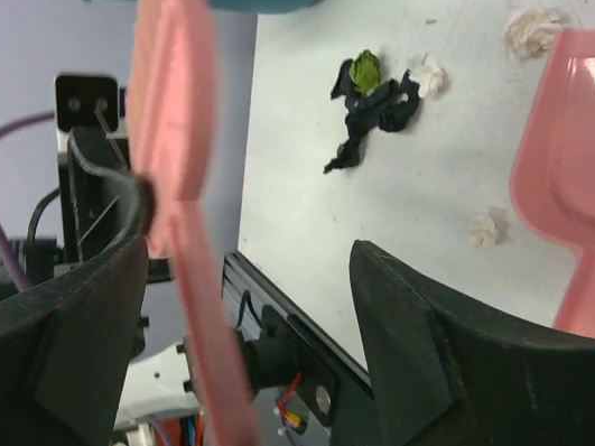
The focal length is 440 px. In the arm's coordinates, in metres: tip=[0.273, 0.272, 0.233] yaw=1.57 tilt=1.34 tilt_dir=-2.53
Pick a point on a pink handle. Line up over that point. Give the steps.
Pink handle: at (589, 305)
Going straight down, the gripper lands at: (248, 247)
Offset right in the image: about -0.007 m (measured parallel to the ground, though from here the point appears right of the landing spot)
Offset up in the image: about -0.035 m
Image right, in the arm's axes = (cos(yaw), sin(yaw)) = (cos(1.57), sin(1.57)) = (0.001, 1.000)
Image up, in the arm's axes = (-sin(yaw), cos(yaw)) = (-1.000, 0.001)
Move = offset right * image right + offset up * image up = -0.007 * (0.001, 1.000) + (-0.035) * (-1.000, 0.001) = (0.035, -0.007) m
Target = tip + move = (0.273, 0.272) + (0.035, -0.007) = (0.308, 0.265) m
Distance to move = sqrt(0.035^2 + (-0.007)^2) = 0.036 m
Lined up before the move (within 0.02 m)? 0.036 >= 0.02, so no
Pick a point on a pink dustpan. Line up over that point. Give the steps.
Pink dustpan: at (565, 176)
Going straight down, the gripper lands at: (248, 247)
Offset right in the image: about -0.038 m (measured parallel to the ground, though from here the point appears right of the landing spot)
Offset up in the image: about 0.037 m
Image right, in the arm's axes = (cos(yaw), sin(yaw)) = (cos(1.57), sin(1.57)) = (0.001, 1.000)
Image up, in the arm's axes = (-sin(yaw), cos(yaw)) = (-1.000, 0.001)
Move = offset right * image right + offset up * image up = -0.038 * (0.001, 1.000) + 0.037 * (-1.000, 0.001) = (-0.037, -0.038) m
Target = tip + move = (0.273, 0.272) + (-0.037, -0.038) = (0.236, 0.234) m
Distance to move = sqrt((-0.037)^2 + (-0.038)^2) = 0.053 m
Lined up before the move (within 0.02 m)? 0.053 >= 0.02, so no
